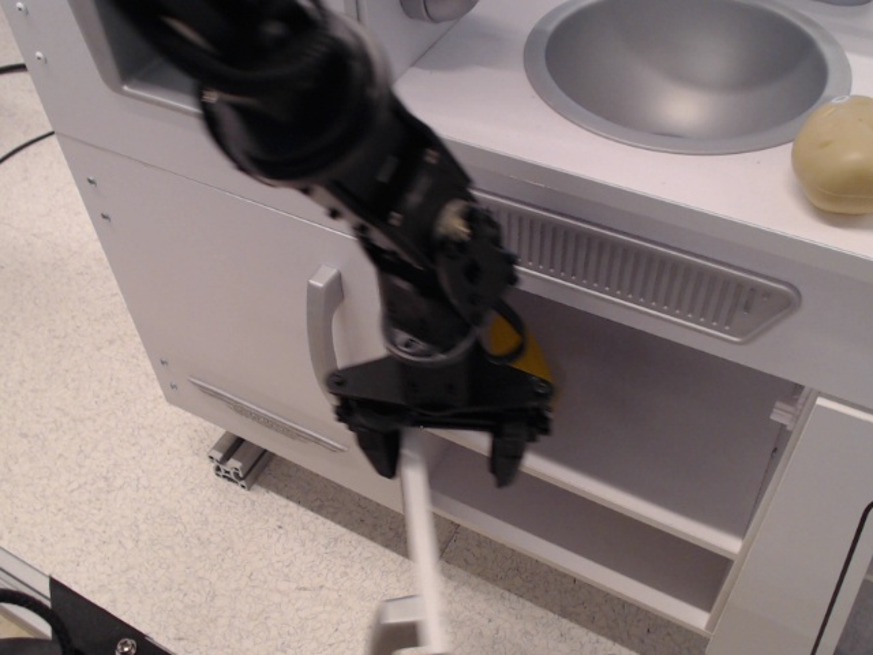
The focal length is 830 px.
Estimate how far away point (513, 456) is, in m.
0.39
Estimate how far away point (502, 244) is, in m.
0.33
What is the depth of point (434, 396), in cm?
36.1
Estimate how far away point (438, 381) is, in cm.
35.1
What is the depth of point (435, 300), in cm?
30.5
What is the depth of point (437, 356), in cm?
32.7
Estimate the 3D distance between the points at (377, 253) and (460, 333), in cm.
4.7
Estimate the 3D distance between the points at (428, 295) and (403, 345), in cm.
3.6
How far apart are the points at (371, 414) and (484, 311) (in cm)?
9.1
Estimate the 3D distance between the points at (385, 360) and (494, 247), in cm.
10.3
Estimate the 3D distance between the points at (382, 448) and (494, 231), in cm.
12.9
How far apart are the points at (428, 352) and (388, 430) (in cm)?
7.3
